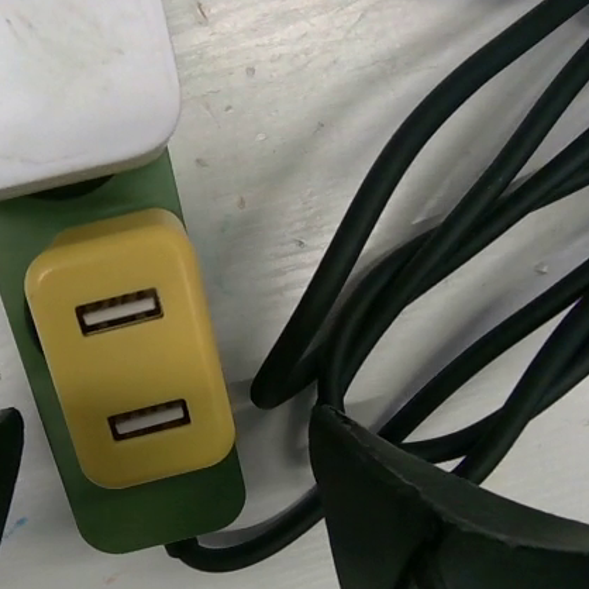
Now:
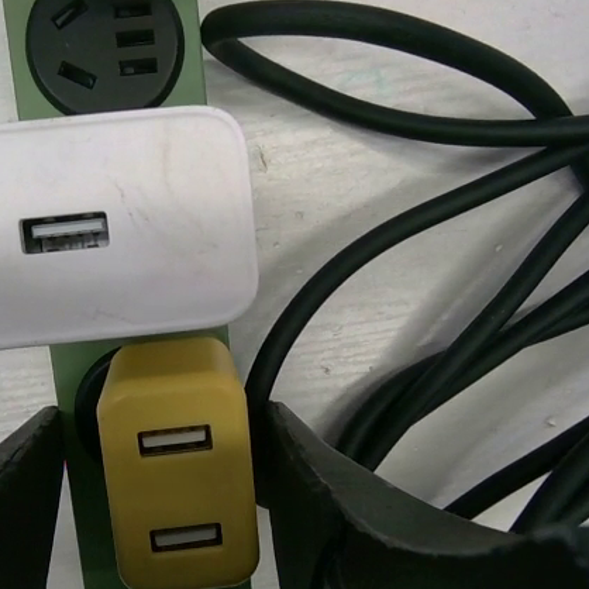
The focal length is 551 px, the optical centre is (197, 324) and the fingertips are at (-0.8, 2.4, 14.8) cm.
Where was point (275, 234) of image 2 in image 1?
[226, 97]
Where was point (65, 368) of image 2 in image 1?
[3, 266]
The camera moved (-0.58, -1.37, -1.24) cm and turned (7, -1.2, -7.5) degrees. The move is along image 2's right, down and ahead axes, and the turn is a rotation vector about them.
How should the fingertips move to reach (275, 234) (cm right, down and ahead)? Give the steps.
In image 1: (226, 97)
Lens distortion: small
Without the rotation = (226, 97) rotated by (-7, 1.2, 7.5) degrees = (260, 178)
Shift in y = 178 - 234 = -56 px
Pixels from centre = 178 - 324 = -146 px
Depth = (focal length * move down - pixels from centre * move ahead) / shift = (551 * (-1.37) - (-146) * (-1.24)) / (-56) = (-754.87 - 181.04) / (-56) = -935.91 / (-56) = 16.7 cm
Right of the camera = (x - centre x) * depth / focal length = (275 - 197) * 16.7 / 551 = 2.4 cm
Down from the camera = (y - centre y) * depth / focal length = (234 - 324) * 16.7 / 551 = -2.7 cm
From the fingertips = (right, down, depth) - fingertips = (2.4, -2.7, 16.7) - (-0.8, 2.4, 14.8) = (3.2, -5.1, 1.9) cm
Between the fingers? no
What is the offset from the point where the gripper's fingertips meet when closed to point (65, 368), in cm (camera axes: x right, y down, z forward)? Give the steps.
In image 1: (3, 266)
Lens distortion: small
Without the rotation = (3, 266) rotated by (-7, 1.2, 7.5) degrees = (22, 310)
Shift in y = 310 - 368 = -58 px
Pixels from centre = 310 - 324 = -14 px
Depth = (focal length * move down - pixels from centre * move ahead) / shift = (551 * (-1.37) - (-14) * (-1.24)) / (-58) = (-754.87 - 17.36) / (-58) = -772.23 / (-58) = 13.3 cm
Right of the camera = (x - centre x) * depth / focal length = (65 - 197) * 13.3 / 551 = -3.2 cm
Down from the camera = (y - centre y) * depth / focal length = (368 - 324) * 13.3 / 551 = 1.1 cm
From the fingertips = (right, down, depth) - fingertips = (-3.2, 1.1, 13.3) - (-0.8, 2.4, 14.8) = (-2.4, -1.3, -1.5) cm
Between the fingers? no
